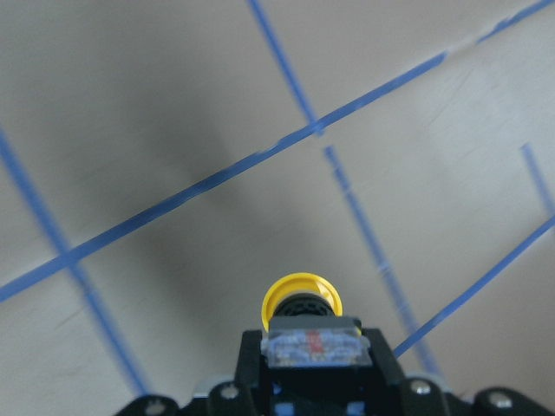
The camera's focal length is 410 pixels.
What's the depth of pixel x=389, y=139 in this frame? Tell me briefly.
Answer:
377 millimeters.
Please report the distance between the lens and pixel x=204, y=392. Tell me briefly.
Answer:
I'd say 104 millimeters.
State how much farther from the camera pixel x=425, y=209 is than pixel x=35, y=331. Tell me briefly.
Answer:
Pixel x=425, y=209 is 96 millimeters farther back.
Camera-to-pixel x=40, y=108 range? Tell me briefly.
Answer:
About 293 millimeters from the camera.
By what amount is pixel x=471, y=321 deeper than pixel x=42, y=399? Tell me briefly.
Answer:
About 110 millimeters.
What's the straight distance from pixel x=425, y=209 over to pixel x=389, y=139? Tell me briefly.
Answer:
75 millimeters
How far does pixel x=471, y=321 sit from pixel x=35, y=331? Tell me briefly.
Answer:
Roughly 383 millimeters in a straight line.
